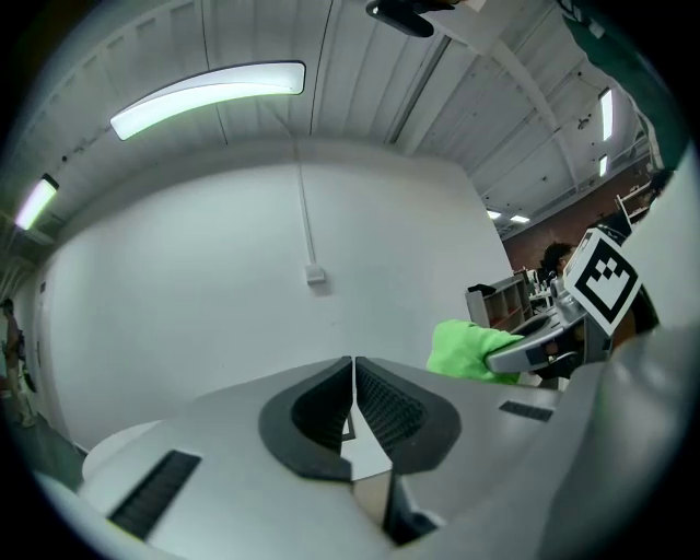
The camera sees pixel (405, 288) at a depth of 92.1 cm.
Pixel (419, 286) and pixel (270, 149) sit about 142.1 cm from each other.
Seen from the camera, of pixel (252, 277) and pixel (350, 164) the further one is pixel (350, 164).
